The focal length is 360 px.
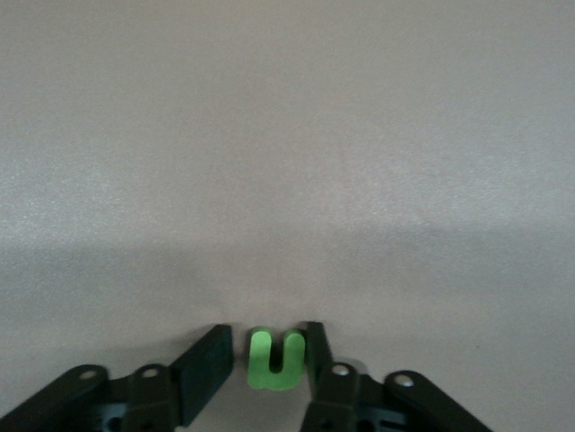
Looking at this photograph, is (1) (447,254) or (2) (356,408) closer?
(2) (356,408)

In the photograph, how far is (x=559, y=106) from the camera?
0.561 feet

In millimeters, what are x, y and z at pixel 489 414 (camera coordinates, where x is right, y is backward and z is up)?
(93, -161, -91)

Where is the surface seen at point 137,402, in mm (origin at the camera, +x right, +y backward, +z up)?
(-42, -98, -52)

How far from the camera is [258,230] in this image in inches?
6.17

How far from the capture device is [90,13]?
0.155 meters

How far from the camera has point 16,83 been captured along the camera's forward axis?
15.1cm

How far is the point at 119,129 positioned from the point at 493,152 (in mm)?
172

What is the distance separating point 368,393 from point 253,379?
0.054 meters

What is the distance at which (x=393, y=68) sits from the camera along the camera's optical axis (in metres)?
0.165

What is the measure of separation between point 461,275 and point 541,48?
0.385ft

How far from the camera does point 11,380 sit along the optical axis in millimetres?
145

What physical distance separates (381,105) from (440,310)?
0.098m

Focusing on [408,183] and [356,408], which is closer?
[356,408]

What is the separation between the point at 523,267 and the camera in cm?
16.5

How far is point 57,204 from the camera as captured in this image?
0.150 m

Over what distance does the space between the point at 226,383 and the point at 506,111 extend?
18.0 cm

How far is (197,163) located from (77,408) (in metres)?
0.098

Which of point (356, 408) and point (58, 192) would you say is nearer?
point (356, 408)

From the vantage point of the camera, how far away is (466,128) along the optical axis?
16.7 centimetres

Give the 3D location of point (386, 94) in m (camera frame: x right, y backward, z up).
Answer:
(0.046, -0.164, 0.056)
